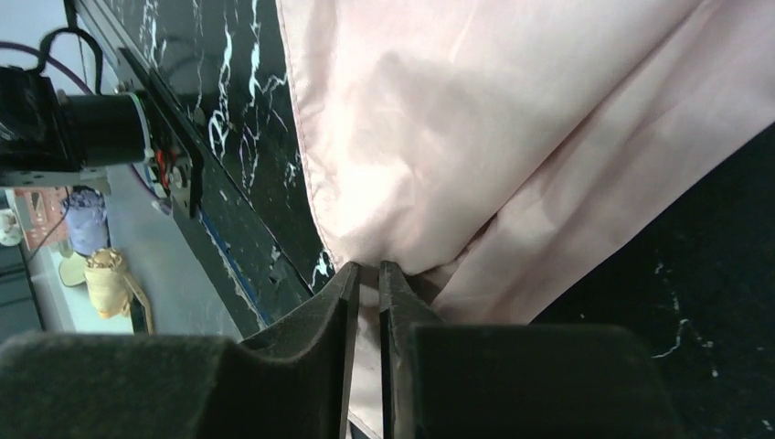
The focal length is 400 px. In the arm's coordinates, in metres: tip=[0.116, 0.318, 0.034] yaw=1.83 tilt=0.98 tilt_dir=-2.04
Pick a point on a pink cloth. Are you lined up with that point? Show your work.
Pink cloth: at (512, 123)
Where the gripper would land if lowered vertically: (384, 264)
Error right in the picture ≈ 0.049 m
Error up in the picture ≈ 0.054 m
Picture right, in the arm's axes = (cos(yaw), sin(yaw)) = (cos(1.83), sin(1.83)) = (-0.256, 0.967)
Picture up, in the arm's axes = (-sin(yaw), cos(yaw)) = (-0.967, -0.256)
Move = error right × picture right + error up × picture up = 0.049 × (-0.256, 0.967) + 0.054 × (-0.967, -0.256) = (-0.065, 0.034) m
Target = tip + move = (0.116, 0.318) + (-0.065, 0.034) = (0.051, 0.352) m
Length of the move = √((-0.065)² + 0.034²) = 0.073 m
Lined up (within 0.02 m)? 0.073 ≥ 0.02, so no
